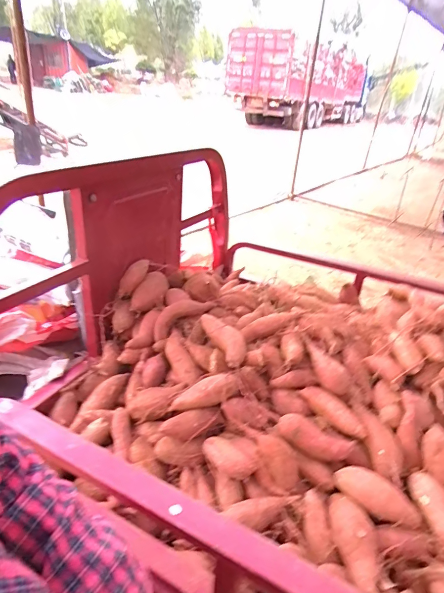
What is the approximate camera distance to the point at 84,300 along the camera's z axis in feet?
2.82

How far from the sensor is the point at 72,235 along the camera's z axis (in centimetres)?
79.4

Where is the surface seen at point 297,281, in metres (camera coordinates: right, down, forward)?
(0.262, -0.052, 1.296)

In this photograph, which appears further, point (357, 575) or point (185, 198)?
point (185, 198)

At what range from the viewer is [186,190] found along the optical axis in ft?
3.52

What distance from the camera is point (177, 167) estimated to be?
0.98 m

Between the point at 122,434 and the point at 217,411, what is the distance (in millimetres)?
206

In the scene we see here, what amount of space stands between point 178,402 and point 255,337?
0.21 meters

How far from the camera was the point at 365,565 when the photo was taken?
1.635 ft

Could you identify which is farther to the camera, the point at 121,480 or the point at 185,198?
the point at 185,198

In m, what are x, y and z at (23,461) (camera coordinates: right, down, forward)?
(-0.182, 0.151, 0.345)

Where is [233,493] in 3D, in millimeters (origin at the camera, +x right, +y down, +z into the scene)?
(18, 318, 607)

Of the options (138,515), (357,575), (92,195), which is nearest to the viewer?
(357,575)

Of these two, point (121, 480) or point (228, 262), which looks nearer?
point (121, 480)

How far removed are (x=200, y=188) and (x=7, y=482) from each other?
970 millimetres

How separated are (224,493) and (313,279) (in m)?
0.84

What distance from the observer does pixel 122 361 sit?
2.902 feet

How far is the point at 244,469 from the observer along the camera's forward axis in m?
0.61

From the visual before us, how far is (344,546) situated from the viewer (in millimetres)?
522

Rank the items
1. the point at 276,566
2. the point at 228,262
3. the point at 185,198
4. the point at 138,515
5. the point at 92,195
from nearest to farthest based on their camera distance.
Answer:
the point at 276,566, the point at 138,515, the point at 92,195, the point at 185,198, the point at 228,262

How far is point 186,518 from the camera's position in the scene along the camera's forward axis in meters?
0.46

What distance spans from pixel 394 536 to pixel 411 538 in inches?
0.93

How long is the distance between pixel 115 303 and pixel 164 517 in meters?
0.52
